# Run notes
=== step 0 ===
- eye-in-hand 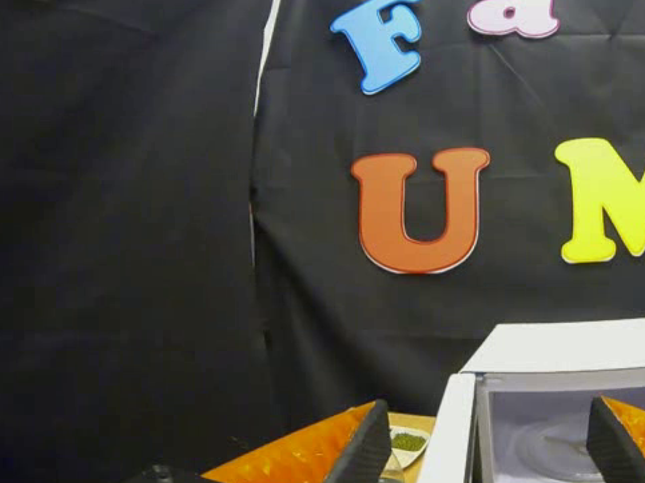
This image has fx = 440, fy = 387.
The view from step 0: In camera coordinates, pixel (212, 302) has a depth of 34.4 in.
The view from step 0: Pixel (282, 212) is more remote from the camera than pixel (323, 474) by 33.6 in.
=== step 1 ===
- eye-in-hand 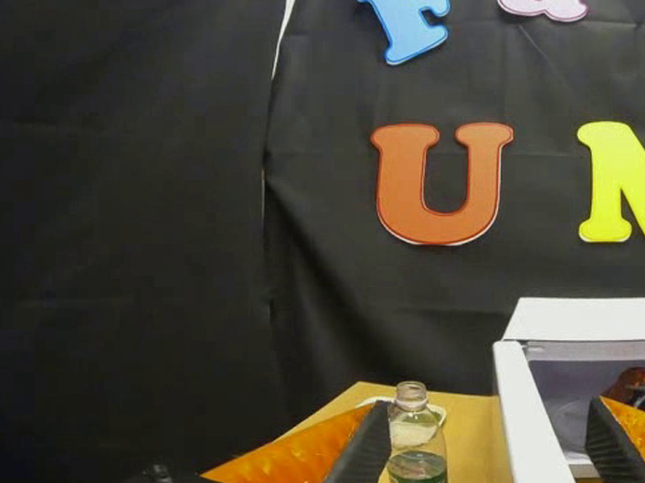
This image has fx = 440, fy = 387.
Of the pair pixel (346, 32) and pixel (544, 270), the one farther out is pixel (346, 32).
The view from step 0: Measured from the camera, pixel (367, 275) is 34.5 in away.
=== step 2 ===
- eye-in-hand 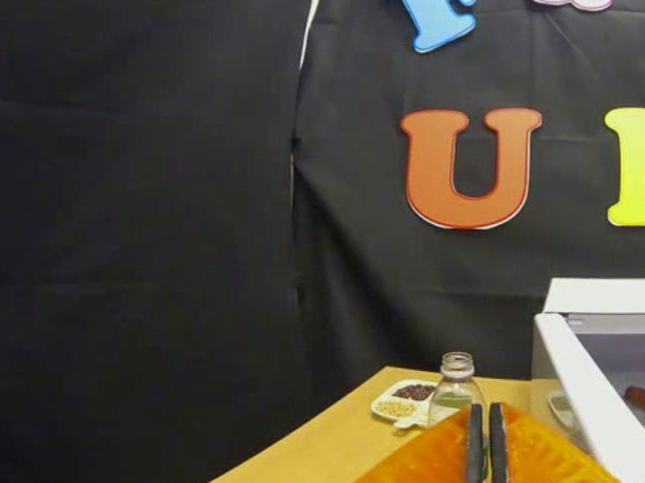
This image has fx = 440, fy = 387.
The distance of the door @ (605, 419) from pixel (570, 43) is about 35.4 in.
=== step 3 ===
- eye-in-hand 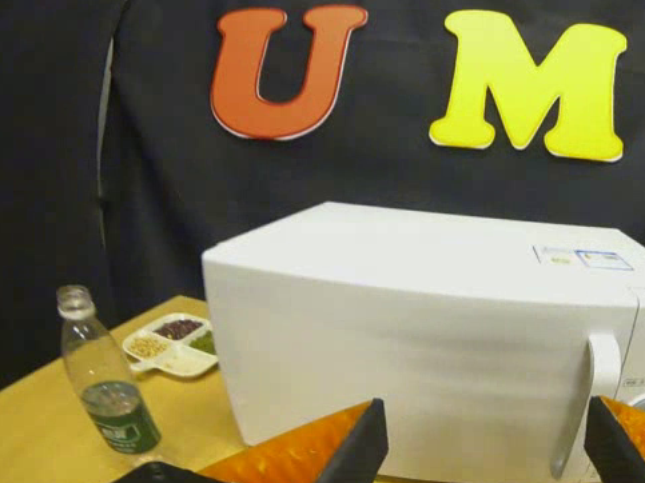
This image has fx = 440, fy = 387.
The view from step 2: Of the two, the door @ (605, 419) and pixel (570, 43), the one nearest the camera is the door @ (605, 419).
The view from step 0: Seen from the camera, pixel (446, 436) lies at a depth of 10.4 in.
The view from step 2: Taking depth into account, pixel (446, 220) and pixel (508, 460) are 30.3 in apart.
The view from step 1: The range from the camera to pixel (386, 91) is 35.1 in.
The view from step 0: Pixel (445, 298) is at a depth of 31.5 in.
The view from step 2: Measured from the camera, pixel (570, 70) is 28.1 in away.
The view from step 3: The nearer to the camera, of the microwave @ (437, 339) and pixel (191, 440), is the microwave @ (437, 339).
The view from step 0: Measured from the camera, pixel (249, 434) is 34.0 in away.
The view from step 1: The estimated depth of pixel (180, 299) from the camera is 30.9 in.
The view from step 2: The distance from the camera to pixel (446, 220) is 32.6 in.
